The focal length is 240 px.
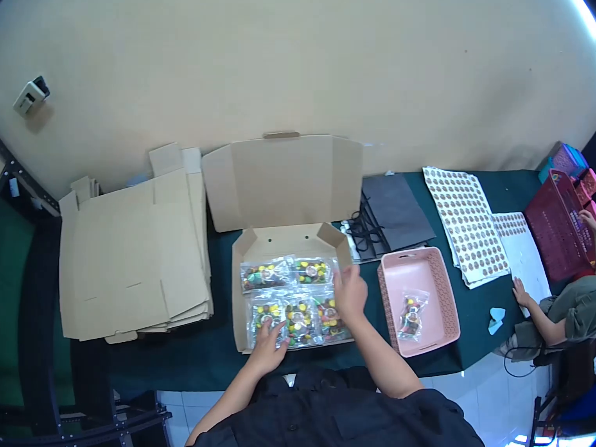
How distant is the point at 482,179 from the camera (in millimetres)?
1615

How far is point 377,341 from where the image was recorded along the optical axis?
433 mm

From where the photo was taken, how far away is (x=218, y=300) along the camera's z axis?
687mm

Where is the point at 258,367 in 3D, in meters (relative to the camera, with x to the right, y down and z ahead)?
(-0.080, 0.296, 0.425)

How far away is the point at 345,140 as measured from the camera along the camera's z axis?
0.693 meters

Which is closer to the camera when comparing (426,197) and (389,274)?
(389,274)

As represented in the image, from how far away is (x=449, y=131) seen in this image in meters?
0.716

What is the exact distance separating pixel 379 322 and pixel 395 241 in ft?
0.886

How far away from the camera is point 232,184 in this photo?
2.314ft

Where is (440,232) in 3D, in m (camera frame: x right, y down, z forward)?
(0.532, 0.030, 0.785)

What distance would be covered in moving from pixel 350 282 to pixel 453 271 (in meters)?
0.456

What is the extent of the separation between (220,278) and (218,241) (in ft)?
0.386

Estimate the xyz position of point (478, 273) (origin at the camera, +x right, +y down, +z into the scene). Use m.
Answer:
(0.697, 0.186, 0.714)

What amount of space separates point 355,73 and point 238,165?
0.488 metres

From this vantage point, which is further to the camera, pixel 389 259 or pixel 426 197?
pixel 426 197

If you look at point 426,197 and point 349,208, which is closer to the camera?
point 349,208

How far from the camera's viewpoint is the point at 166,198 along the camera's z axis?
0.557 m

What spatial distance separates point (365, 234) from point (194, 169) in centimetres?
57.0

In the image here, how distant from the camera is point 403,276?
0.718 m

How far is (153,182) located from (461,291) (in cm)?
101.9

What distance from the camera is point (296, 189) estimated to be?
2.491 feet

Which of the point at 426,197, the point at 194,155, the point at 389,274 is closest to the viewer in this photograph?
the point at 194,155

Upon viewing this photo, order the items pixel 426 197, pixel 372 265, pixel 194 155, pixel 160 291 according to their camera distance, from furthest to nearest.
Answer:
1. pixel 426 197
2. pixel 372 265
3. pixel 194 155
4. pixel 160 291
